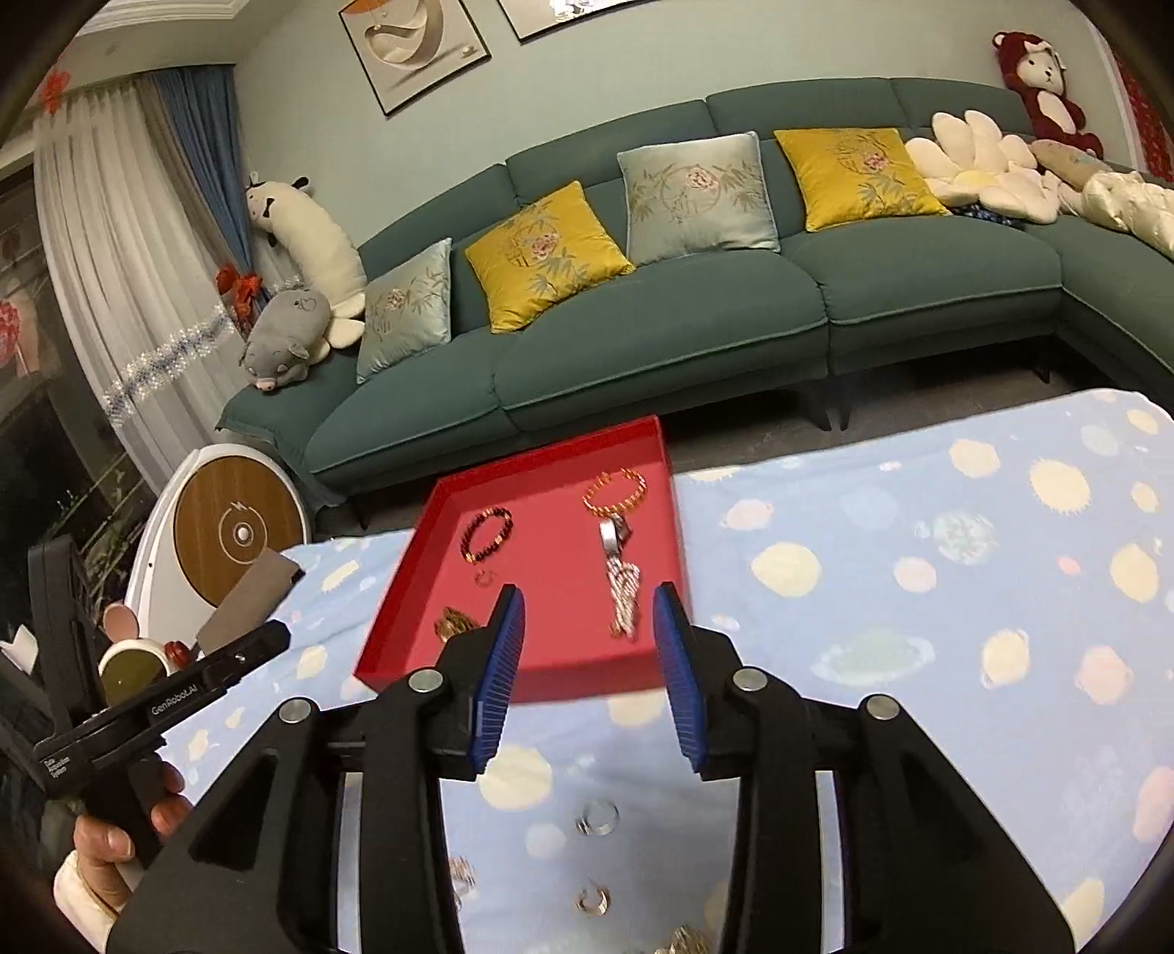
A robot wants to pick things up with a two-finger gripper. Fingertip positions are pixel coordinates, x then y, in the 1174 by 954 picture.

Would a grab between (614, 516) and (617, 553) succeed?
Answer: No

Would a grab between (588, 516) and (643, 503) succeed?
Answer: No

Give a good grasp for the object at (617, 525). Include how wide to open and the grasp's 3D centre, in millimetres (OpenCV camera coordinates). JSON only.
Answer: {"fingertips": [[596, 539], [634, 532]], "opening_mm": 33, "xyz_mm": [22, 48, 362]}

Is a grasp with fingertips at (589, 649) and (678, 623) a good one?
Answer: No

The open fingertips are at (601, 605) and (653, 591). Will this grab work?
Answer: Yes

